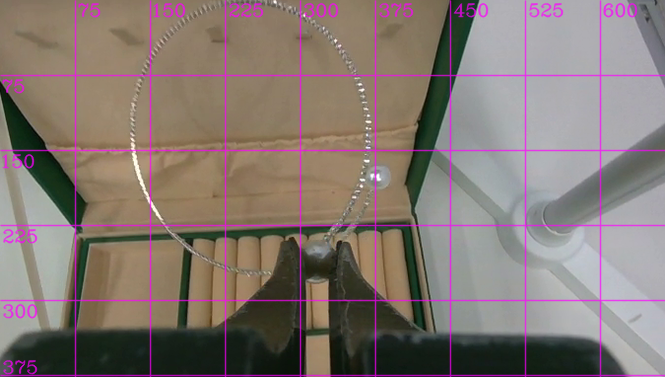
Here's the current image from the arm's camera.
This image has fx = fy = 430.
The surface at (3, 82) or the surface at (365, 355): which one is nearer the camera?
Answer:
the surface at (365, 355)
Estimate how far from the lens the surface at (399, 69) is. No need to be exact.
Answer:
9 in
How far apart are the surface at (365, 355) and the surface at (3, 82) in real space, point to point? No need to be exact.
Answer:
10 in
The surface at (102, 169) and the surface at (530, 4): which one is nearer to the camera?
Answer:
the surface at (102, 169)
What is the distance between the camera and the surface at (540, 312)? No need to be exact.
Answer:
13 in
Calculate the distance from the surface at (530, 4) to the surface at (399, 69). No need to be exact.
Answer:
13 in
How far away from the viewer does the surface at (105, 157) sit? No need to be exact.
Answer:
10 in
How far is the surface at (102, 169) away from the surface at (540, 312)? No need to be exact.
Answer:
13 in
